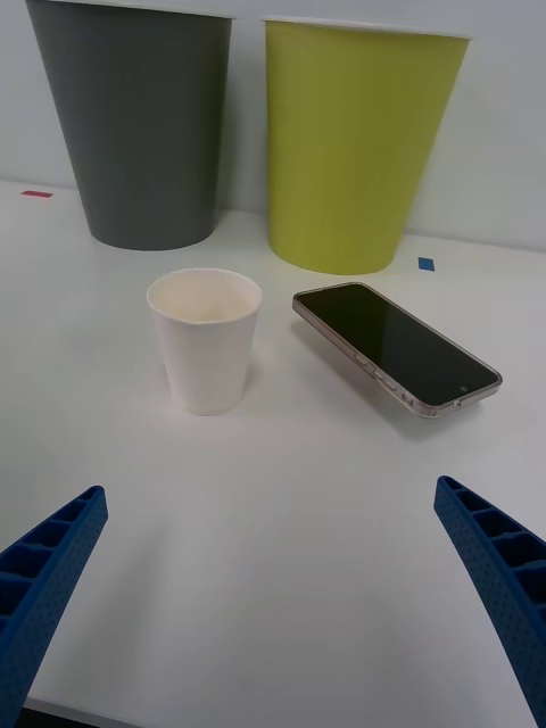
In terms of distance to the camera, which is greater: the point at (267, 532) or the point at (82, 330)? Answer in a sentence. The point at (82, 330) is more distant.
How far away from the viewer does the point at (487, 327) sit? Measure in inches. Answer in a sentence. The point at (487, 327) sits about 17.4 inches away.
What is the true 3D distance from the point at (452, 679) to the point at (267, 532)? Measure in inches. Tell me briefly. Somewhere around 4.1 inches.
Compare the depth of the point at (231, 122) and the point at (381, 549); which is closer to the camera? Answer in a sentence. The point at (381, 549) is nearer the lens.
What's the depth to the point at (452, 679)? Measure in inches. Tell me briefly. About 7.5 inches.
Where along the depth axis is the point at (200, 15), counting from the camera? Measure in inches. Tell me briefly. 15.7 inches or so.
